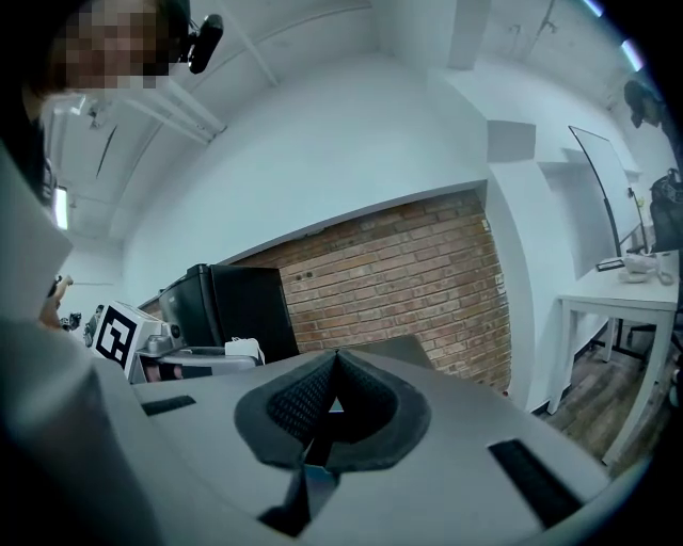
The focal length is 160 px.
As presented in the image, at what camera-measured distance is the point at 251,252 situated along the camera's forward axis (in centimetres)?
91.5

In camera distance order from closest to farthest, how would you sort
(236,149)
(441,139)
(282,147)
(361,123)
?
(441,139)
(361,123)
(282,147)
(236,149)

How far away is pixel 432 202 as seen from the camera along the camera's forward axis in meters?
0.781

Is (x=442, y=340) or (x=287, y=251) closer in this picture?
(x=442, y=340)

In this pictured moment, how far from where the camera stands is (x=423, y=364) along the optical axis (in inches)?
18.99

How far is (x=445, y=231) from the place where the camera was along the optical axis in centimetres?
76.0

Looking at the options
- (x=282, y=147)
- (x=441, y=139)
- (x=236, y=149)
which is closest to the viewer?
(x=441, y=139)

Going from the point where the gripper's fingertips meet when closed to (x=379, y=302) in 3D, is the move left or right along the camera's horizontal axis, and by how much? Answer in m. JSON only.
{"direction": "right", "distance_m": 0.214}

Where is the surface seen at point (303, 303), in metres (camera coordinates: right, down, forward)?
(-0.213, 0.196, 0.922)

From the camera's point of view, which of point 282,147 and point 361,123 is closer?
point 361,123

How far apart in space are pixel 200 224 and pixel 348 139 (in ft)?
4.079

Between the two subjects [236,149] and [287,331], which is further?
[236,149]

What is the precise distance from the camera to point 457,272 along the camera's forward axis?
73.6cm

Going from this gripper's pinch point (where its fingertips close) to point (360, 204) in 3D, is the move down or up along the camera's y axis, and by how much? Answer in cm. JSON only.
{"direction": "up", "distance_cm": 36.8}

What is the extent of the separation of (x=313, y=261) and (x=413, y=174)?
707 millimetres

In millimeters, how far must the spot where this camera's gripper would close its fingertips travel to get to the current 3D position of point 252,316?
504

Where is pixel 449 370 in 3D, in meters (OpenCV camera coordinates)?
(0.611, 0.560, 0.708)

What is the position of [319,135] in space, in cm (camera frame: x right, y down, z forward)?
(-12.3, -81.7, 81.1)

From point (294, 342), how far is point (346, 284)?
399 millimetres

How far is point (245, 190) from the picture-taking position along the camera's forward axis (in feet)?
2.989

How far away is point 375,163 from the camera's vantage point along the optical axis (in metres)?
0.727

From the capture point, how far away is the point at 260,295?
569 millimetres

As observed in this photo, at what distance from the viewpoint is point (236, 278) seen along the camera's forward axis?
479mm

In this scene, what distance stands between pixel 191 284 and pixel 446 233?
109.7cm

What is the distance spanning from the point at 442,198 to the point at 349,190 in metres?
0.524

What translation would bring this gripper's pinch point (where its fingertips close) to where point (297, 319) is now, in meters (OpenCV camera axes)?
(-0.249, 0.244, 0.819)

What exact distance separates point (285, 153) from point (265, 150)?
19.4 centimetres
